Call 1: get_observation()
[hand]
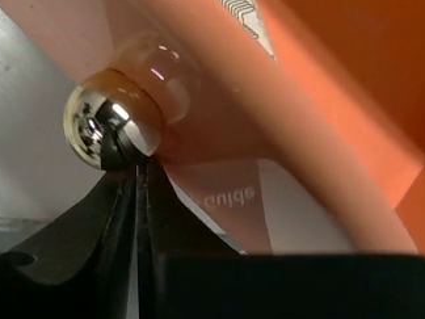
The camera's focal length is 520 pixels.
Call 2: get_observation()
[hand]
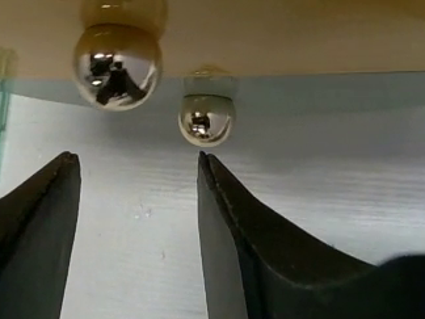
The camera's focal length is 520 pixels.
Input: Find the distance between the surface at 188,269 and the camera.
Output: 25.8 centimeters
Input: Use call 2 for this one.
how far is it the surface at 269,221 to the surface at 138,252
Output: 17.9 centimeters
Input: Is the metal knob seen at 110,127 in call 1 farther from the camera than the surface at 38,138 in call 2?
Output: No
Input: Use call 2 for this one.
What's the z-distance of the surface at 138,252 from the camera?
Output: 26.7 centimeters
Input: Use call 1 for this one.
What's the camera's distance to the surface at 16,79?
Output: 30.0 centimeters
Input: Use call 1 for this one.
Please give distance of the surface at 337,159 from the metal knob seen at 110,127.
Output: 5.0 centimeters
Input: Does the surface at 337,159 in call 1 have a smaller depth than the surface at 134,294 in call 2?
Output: Yes
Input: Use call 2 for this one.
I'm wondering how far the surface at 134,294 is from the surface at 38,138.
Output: 10.5 centimeters
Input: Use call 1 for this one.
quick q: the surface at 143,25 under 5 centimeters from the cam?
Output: No
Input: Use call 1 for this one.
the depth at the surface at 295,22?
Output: 16.8 centimeters
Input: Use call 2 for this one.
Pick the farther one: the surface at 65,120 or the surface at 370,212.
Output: The surface at 65,120
